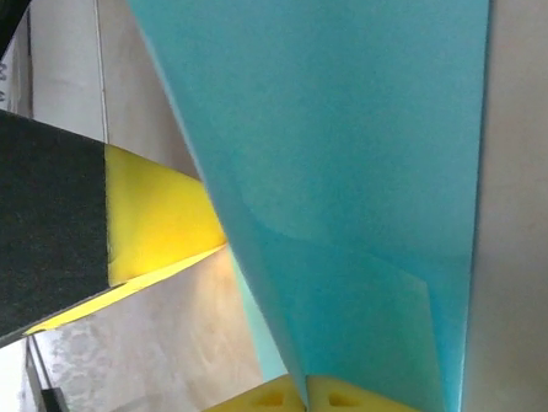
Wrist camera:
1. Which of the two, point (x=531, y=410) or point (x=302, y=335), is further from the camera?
point (x=302, y=335)
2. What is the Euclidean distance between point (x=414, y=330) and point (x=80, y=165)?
~8.8 cm
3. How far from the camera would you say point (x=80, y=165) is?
~12.1 cm
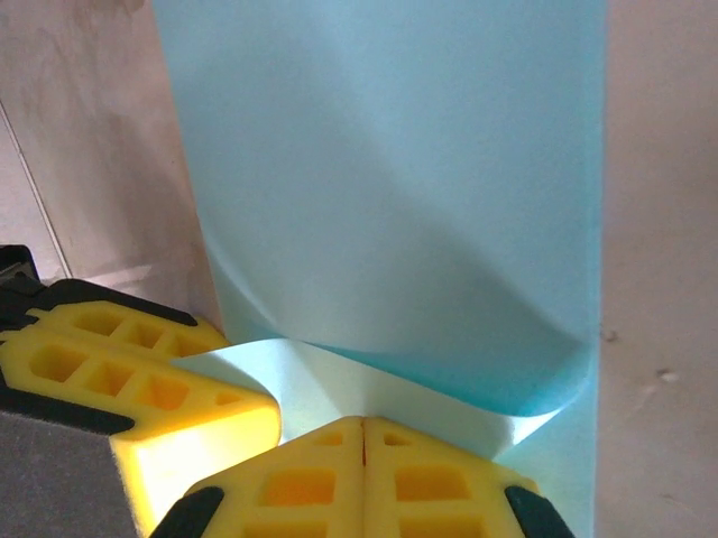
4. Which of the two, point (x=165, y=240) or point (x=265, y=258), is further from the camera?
point (x=165, y=240)
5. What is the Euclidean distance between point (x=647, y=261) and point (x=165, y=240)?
~13.2 cm
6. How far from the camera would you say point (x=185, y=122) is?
~11.5 cm
